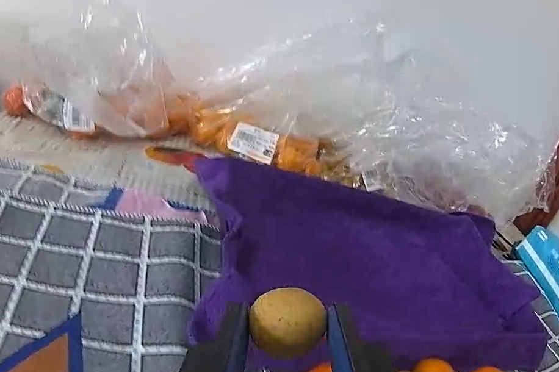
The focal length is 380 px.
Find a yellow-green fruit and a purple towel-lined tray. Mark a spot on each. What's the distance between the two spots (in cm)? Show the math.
Yellow-green fruit: pixel (286, 322), depth ≈ 11.6 cm
Purple towel-lined tray: pixel (385, 256), depth ≈ 37.9 cm
Offset across the image ≈ 10.3 cm
Depth offset = 37.9 - 11.6 = 26.3 cm
Total distance = √(offset across the image² + depth offset²) = √(10.3² + 26.3²) = 28.2 cm
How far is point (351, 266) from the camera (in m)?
0.343
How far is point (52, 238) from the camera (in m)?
0.239
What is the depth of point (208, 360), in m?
0.087
